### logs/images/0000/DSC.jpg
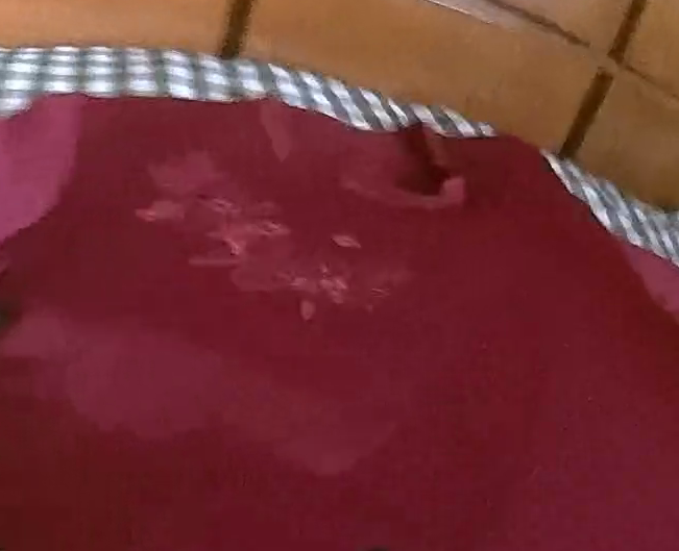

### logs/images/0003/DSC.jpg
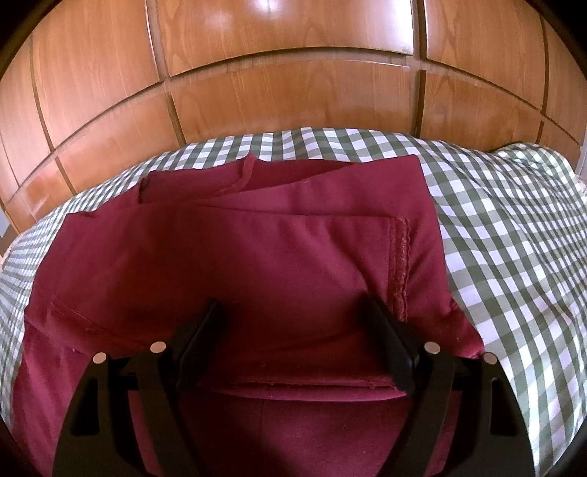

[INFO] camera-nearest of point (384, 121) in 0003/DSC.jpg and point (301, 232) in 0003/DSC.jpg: Point (301, 232) in 0003/DSC.jpg
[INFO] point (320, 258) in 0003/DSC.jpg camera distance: 4.9 inches
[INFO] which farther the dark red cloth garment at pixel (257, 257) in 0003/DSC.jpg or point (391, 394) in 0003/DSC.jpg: The dark red cloth garment at pixel (257, 257) in 0003/DSC.jpg
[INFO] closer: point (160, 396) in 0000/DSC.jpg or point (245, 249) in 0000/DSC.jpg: Point (160, 396) in 0000/DSC.jpg
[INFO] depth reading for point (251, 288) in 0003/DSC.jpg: 4.8 inches
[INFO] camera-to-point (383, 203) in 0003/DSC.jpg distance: 5.6 inches
